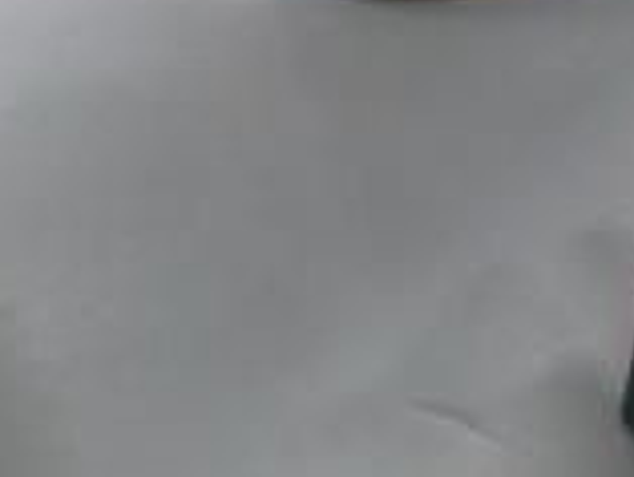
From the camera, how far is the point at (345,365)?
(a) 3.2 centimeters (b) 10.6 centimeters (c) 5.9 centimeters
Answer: b
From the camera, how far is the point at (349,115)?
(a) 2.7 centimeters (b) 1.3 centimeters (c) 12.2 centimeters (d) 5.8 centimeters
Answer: c
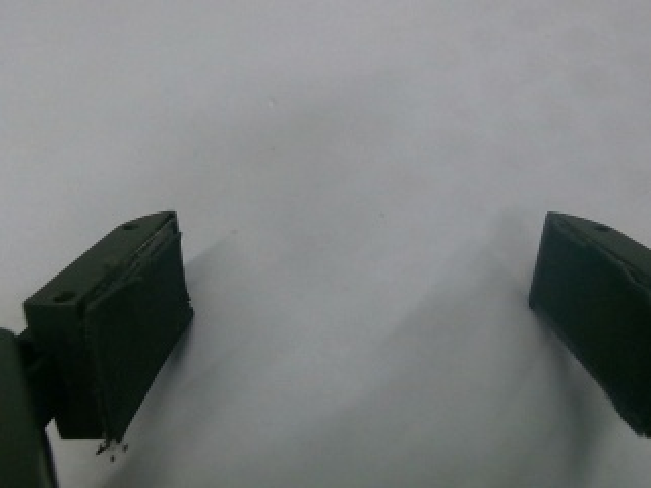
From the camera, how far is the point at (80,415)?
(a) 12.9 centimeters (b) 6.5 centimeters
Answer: b
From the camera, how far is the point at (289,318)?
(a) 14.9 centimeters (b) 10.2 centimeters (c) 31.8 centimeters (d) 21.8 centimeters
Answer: b
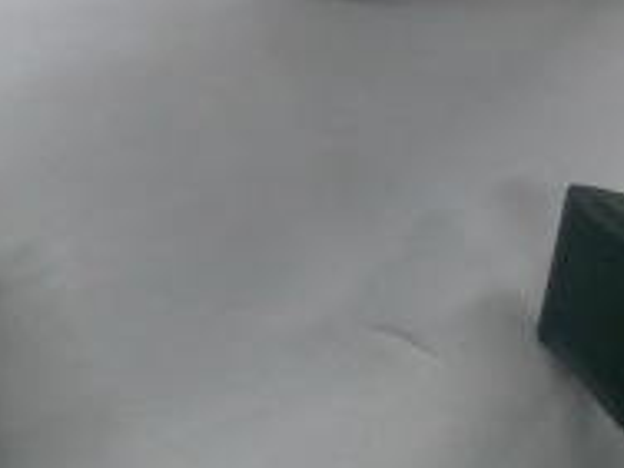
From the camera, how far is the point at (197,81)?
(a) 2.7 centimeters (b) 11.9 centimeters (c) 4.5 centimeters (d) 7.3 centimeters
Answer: b
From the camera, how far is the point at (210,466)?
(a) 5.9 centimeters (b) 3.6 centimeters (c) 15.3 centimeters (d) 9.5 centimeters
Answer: d
